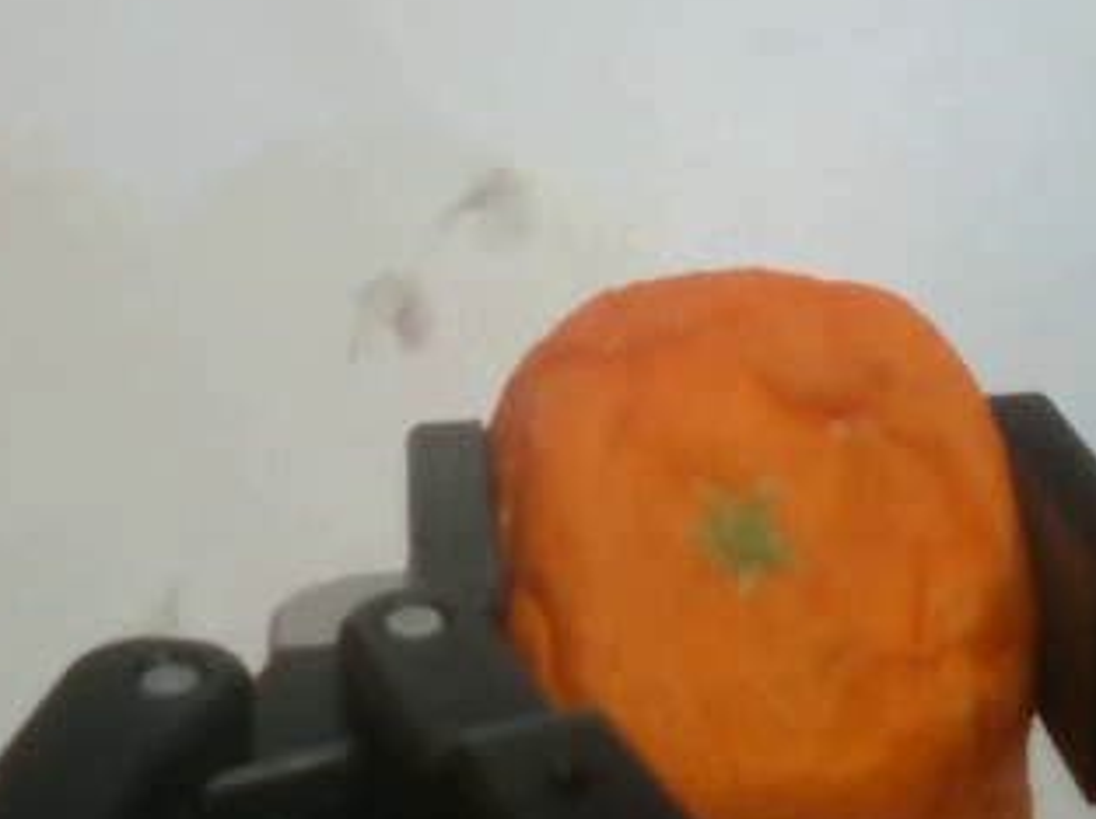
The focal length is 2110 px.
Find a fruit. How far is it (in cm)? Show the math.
Position in the image: (754, 498)
Opposite edges: (512, 571), (1023, 557)
Size in the image = sqrt((1023 - 512)^2 + (571 - 557)^2) = 511 px
Physical size ≈ 3.8 cm
Distance from the camera = focal length * physical size / size in the image = 2110 * 3.8 / 511 = 15.7 cm
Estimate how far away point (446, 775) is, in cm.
11.3
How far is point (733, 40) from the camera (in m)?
0.29
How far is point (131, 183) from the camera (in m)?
0.28
